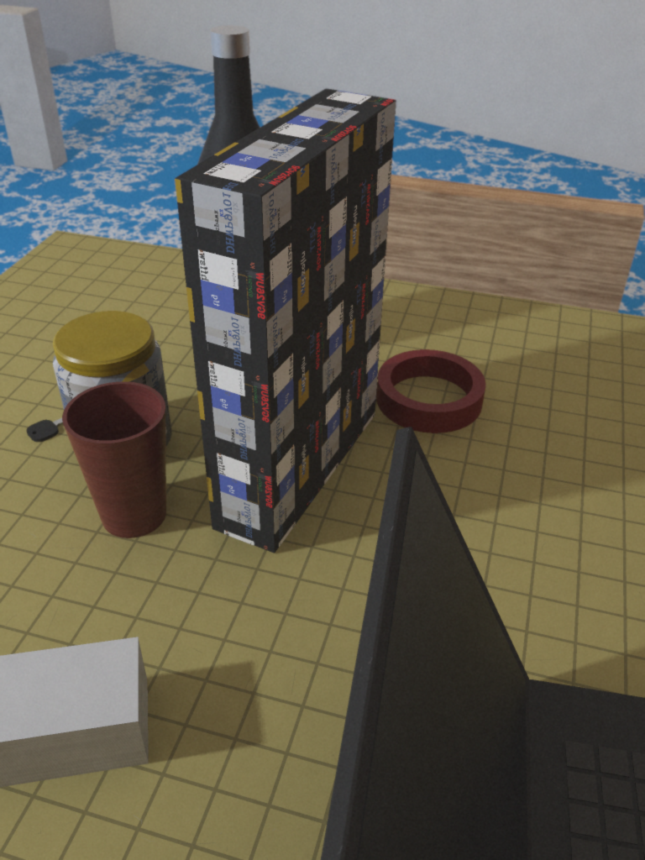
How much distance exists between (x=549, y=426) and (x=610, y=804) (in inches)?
14.01

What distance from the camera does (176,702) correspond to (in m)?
0.504

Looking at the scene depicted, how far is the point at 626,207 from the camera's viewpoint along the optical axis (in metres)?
1.736

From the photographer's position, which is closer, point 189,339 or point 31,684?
point 31,684

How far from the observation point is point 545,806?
44.4 centimetres

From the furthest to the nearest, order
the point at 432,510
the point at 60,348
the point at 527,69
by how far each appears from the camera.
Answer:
the point at 527,69 > the point at 60,348 > the point at 432,510

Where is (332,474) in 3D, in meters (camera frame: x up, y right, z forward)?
(-0.038, 0.008, 0.671)

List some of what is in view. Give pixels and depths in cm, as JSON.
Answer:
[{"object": "cup", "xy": [123, 463], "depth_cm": 55.5}, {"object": "key", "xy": [44, 430], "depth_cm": 70.7}]

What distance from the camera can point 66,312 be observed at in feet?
2.851

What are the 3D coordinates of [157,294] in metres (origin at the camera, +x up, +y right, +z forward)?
(0.153, -0.186, 0.903)

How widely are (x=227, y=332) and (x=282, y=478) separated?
127 mm

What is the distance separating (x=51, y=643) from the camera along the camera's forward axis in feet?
1.762

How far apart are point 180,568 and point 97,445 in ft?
0.375

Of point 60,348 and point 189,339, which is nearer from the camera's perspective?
point 60,348

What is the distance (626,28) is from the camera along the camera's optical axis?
269.5 cm

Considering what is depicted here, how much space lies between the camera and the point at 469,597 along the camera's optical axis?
42.3cm

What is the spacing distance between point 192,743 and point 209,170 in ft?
1.107

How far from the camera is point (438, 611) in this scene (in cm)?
37.2
